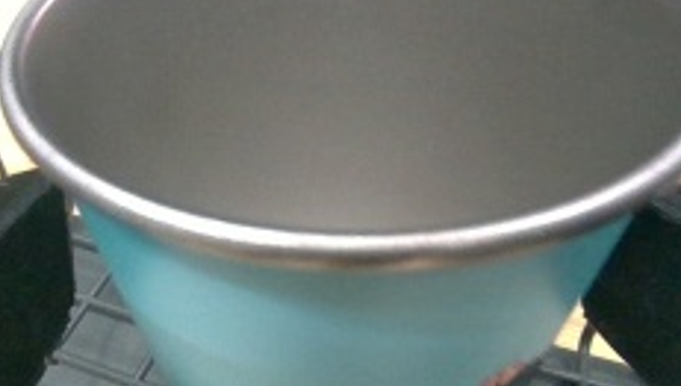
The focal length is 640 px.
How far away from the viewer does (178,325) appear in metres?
0.07

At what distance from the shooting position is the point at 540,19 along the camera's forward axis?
0.340ft

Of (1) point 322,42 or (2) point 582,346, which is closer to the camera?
(1) point 322,42

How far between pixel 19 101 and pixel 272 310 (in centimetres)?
3.5

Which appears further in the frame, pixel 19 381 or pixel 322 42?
pixel 322 42

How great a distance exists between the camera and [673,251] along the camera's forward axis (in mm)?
80

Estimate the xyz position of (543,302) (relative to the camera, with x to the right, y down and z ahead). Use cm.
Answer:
(1.9, 1.1, 6.5)

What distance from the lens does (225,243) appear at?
0.05 meters

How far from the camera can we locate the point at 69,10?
86 mm

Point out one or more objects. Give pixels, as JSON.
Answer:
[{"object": "tapered cup", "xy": [361, 219]}]

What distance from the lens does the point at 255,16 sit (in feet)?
0.37

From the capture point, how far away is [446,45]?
0.11 meters

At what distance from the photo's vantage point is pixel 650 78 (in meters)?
0.08

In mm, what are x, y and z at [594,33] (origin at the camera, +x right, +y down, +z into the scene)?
(36, -23, 96)

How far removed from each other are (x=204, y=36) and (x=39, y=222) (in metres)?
0.05

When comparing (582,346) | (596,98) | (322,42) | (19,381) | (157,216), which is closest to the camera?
(157,216)

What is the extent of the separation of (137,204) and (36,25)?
41 mm

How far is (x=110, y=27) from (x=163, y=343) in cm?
4.8
